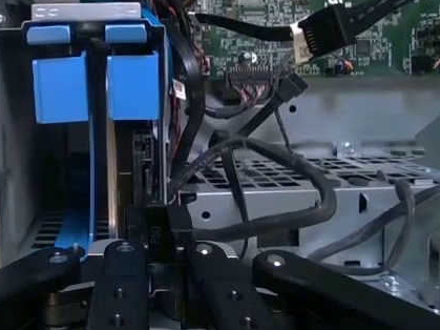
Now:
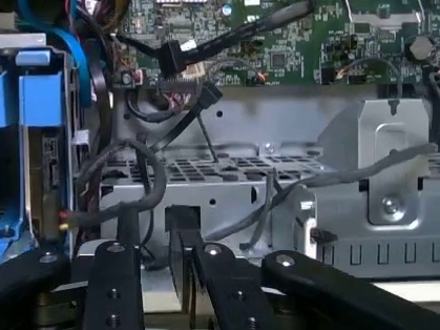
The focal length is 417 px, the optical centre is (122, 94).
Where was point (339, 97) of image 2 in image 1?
[427, 89]
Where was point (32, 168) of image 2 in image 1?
[118, 173]
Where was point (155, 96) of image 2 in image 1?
[223, 88]
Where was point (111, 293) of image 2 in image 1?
on the gripper
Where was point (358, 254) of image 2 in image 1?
out of view
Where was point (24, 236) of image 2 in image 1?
hidden
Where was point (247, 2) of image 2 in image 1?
out of view
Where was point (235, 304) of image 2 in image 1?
on the gripper
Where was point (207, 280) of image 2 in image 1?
on the gripper
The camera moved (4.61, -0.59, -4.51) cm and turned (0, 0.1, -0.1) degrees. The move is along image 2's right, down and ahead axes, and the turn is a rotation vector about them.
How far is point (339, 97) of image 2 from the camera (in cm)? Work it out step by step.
Same point in image 1: (427, 89)
Lens distortion: too large to triangulate
Depth ~ 36.6 cm
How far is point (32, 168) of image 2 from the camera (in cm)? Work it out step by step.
Same point in image 1: (118, 173)
Lens distortion: small
Corrected for the turn = (118, 173) rotated by (0, -0.1, 0.1) degrees = (117, 173)
Parallax in x = 117 - 32 = 85 px
Pixels from centre = 117 - 122 = -5 px
Depth = (focal length * move right - pixels from centre * move ahead) / parallax = (417 * 4.61 - (-5) * (-4.51)) / 85 = (1922.37 - 22.55) / 85 = 1899.82 / 85 = 22.4 cm
